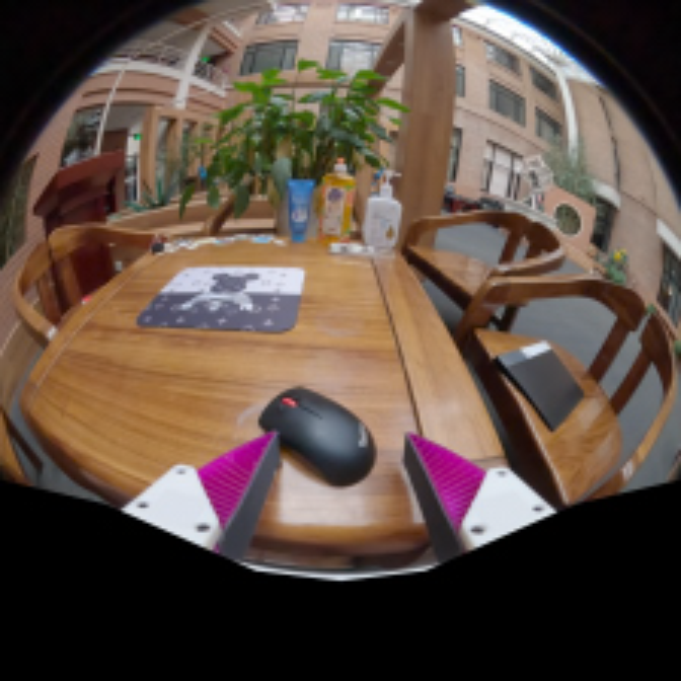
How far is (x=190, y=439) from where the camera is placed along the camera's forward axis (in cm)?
19.0

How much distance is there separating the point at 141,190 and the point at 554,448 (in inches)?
253.24

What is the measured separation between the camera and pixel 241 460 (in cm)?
12.2

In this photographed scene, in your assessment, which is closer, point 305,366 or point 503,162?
point 305,366

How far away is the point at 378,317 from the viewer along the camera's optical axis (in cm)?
37.3

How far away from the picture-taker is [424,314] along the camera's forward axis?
394 mm

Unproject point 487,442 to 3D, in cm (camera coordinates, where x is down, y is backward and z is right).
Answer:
(9.8, -21.2, 14.0)

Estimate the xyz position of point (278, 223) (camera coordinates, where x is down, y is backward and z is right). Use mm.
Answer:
(-490, -1026, -264)

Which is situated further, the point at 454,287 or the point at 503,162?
the point at 503,162

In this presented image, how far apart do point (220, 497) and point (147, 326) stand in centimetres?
32.7

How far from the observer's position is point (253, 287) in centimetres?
41.1

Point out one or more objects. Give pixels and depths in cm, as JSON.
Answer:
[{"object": "potted green plant", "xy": [296, 129], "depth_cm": 83.9}, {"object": "black computer mouse", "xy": [317, 433], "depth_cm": 18.6}, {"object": "wooden table", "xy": [138, 381], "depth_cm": 22.8}]

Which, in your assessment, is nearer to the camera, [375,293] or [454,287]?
[375,293]

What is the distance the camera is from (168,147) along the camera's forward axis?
3371 millimetres

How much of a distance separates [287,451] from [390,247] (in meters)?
0.57

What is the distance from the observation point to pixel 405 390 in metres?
0.26

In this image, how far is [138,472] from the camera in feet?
0.49

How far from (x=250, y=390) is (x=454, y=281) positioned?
944 mm
